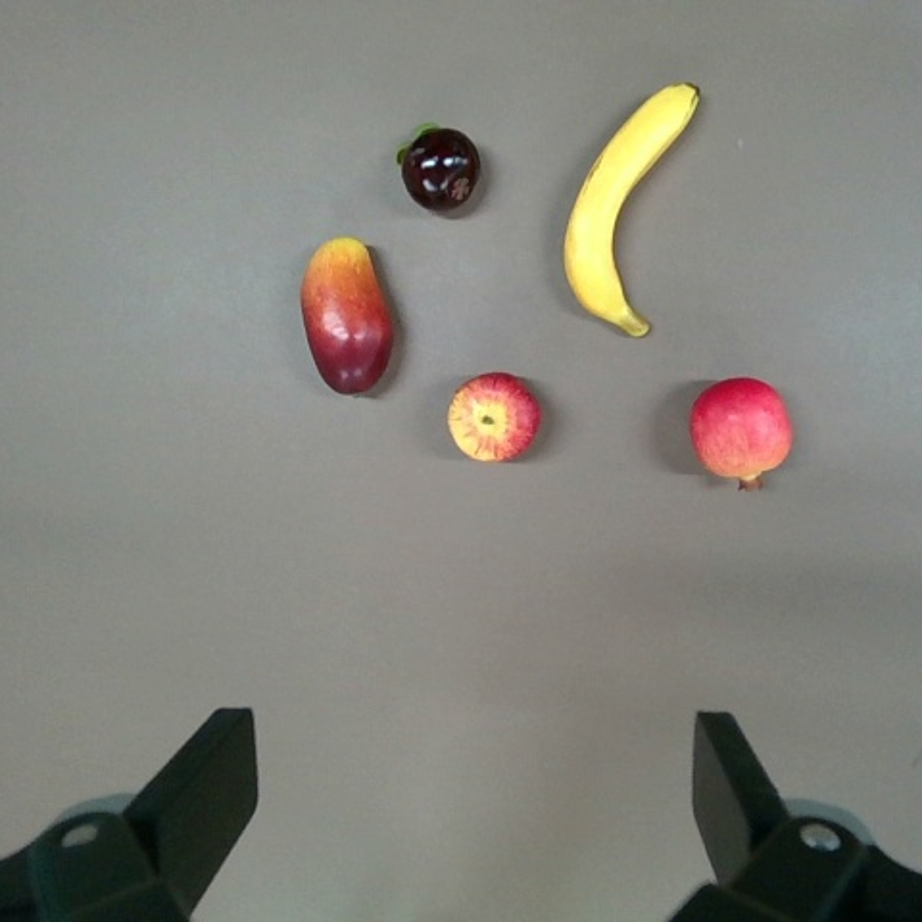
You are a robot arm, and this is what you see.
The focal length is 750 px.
(1) Along the viewing direction, how far away is the apple at (494, 419)?
Solution: 56.1cm
